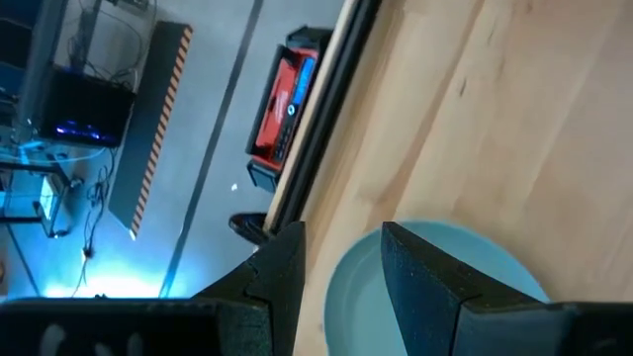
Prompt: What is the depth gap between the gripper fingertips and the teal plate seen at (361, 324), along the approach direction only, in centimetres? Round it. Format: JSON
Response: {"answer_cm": 14}

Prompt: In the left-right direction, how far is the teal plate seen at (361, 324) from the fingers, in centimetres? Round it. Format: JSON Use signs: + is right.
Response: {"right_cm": 3}

